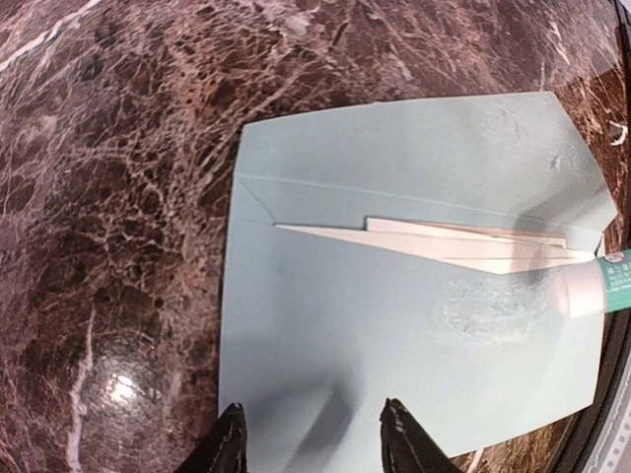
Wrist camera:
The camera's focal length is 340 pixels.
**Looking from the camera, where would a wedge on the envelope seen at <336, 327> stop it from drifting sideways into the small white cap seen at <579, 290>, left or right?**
right

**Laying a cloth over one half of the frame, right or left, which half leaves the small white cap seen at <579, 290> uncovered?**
left

